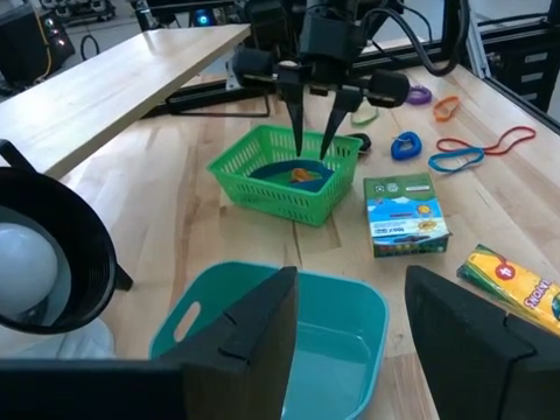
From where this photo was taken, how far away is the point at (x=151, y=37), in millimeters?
604 mm
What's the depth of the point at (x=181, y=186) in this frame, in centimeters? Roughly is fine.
53 cm
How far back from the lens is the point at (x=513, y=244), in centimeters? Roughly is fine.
34 cm
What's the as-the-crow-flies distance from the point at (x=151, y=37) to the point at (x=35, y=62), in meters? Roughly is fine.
3.97 m
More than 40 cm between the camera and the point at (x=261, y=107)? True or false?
true
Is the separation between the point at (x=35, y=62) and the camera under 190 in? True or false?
true
